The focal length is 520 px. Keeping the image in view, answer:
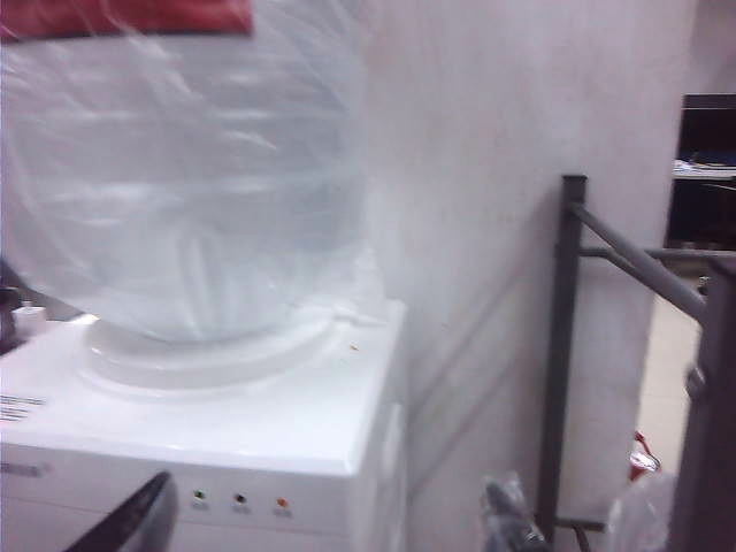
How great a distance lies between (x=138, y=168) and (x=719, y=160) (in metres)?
4.601

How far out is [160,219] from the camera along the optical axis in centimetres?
28.9

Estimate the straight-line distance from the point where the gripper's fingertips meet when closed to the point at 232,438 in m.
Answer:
0.225

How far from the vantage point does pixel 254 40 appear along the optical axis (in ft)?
0.908

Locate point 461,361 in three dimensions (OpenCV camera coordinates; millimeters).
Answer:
(93, 93, 556)

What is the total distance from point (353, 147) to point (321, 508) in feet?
0.725

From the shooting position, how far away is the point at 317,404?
0.334 m

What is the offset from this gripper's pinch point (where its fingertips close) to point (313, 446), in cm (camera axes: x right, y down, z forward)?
(-2.5, 5.9, 19.7)

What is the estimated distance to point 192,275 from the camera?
0.308 meters

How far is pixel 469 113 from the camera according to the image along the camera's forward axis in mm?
477

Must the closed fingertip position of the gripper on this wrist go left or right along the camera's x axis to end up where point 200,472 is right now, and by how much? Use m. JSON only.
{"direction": "left", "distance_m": 0.087}

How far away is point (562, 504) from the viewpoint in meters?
0.581

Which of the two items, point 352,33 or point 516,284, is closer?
point 352,33

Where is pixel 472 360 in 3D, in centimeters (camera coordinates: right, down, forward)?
(10.3, 9.1, 55.3)

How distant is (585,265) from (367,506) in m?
0.308

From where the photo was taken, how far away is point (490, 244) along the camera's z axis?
20.11 inches

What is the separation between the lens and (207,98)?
27.6cm

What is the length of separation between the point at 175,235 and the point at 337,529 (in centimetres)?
18.5

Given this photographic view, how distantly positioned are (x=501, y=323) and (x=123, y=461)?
36.6 cm

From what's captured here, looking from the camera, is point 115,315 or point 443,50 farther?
point 443,50

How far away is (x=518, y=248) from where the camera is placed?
0.506m

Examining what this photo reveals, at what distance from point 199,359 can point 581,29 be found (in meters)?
0.402

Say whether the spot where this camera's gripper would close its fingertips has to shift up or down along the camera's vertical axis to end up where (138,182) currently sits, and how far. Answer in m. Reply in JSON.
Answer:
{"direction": "up", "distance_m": 0.086}

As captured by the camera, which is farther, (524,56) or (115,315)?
(524,56)

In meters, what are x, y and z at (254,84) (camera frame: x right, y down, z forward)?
(-0.065, -0.102, 0.283)
